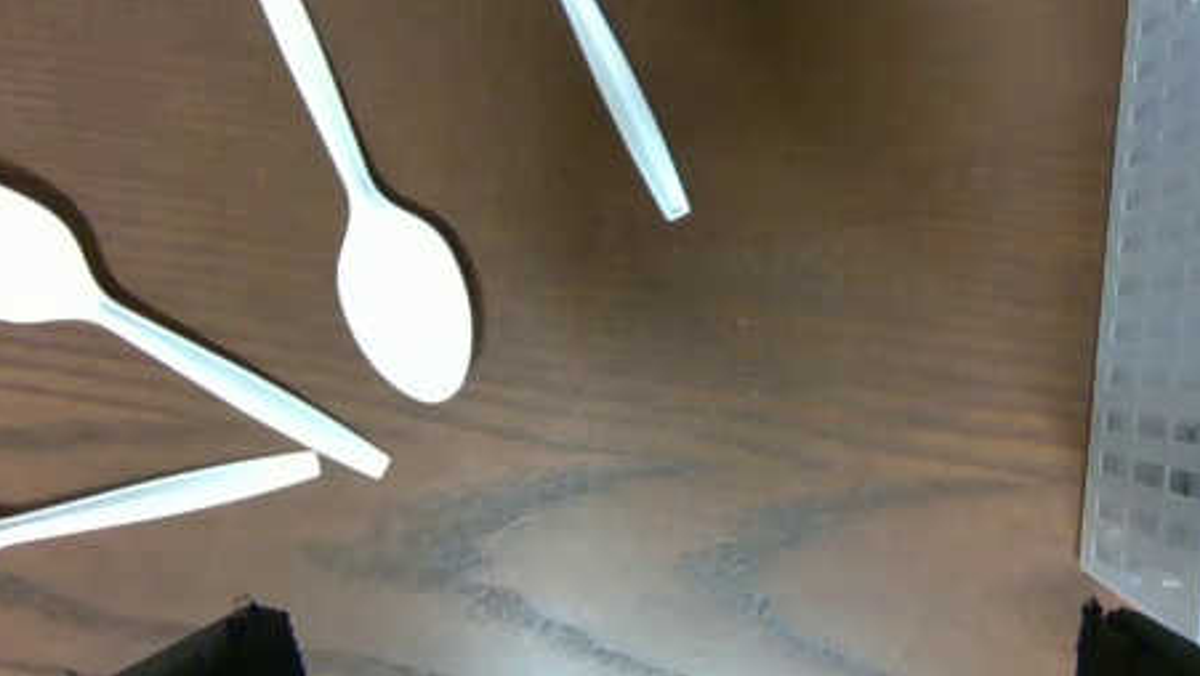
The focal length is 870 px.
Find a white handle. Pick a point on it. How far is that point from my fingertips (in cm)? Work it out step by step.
Where the fingertips would meet: pixel (675, 656), depth ≈ 9.5 cm
White handle: pixel (214, 373), depth ≈ 27.3 cm
Forward = object depth − fingertip depth = 27.3 − 9.5 = 17.8 cm
Right of the fingertips ≈ -14.9 cm
Down from the fingertips ≈ -2.6 cm
Straight-line distance = √(forward² + right² + down²) = √(17.8² + (-14.9)² + (-2.6)²) = 23.4 cm
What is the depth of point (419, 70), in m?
0.277
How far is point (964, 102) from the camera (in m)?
0.282
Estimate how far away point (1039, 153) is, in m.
0.283
